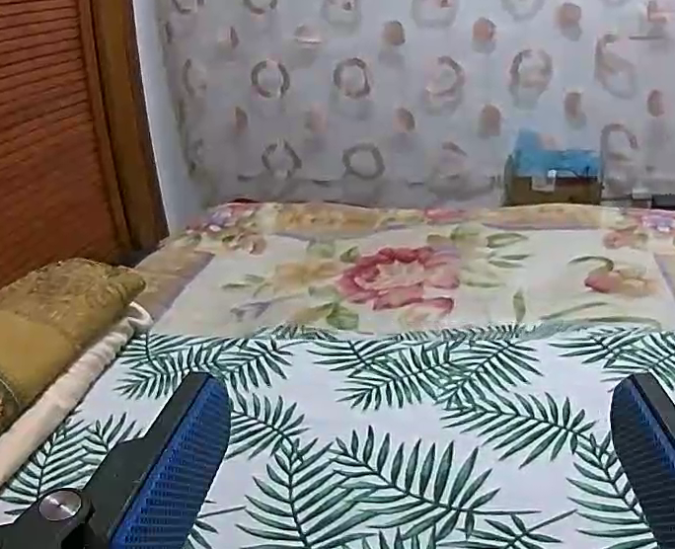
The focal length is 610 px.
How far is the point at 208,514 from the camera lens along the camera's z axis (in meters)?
0.372

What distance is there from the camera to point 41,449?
440mm

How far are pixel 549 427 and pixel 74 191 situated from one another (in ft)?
3.987

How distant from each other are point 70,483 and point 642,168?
6.672 feet

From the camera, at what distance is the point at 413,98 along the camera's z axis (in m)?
2.075

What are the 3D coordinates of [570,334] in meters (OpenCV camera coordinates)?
(0.199, 0.054, 0.499)

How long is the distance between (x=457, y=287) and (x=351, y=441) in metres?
0.785

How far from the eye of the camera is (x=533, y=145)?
79.23 inches

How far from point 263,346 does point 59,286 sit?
218 millimetres

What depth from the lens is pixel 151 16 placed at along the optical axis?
2.202 metres

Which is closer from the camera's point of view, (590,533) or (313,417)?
(590,533)

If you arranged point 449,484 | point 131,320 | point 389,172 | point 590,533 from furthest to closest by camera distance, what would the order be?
point 389,172 > point 131,320 > point 449,484 > point 590,533

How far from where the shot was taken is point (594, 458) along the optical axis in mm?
367

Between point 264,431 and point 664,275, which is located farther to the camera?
point 664,275

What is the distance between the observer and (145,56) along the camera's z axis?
226.0 cm

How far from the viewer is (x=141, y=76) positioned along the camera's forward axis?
2.304m

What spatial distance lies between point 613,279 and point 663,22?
1162 millimetres

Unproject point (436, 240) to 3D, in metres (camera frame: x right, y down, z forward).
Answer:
(0.225, -0.077, 1.380)

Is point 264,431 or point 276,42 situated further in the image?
point 276,42

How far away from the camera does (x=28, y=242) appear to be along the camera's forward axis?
3.863ft

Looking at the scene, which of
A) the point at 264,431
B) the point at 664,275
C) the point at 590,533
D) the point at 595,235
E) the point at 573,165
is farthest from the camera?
the point at 573,165

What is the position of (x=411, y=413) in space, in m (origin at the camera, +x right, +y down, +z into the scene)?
(0.053, 0.103, 0.443)

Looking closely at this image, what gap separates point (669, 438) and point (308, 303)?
1.119 m
